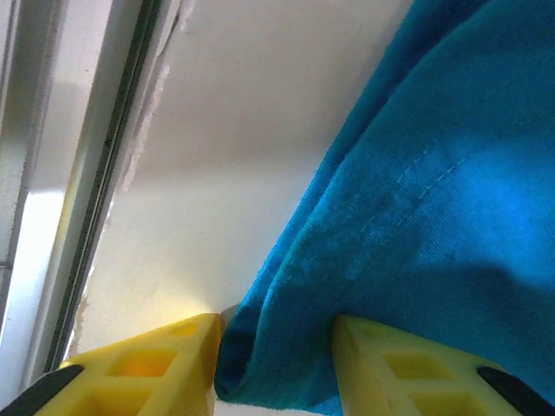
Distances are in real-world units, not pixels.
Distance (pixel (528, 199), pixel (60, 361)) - 5.2 in
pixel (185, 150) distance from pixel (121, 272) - 1.5 in
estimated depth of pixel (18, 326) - 3.7 in
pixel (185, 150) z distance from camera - 3.0 in
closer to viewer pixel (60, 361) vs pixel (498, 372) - pixel (498, 372)
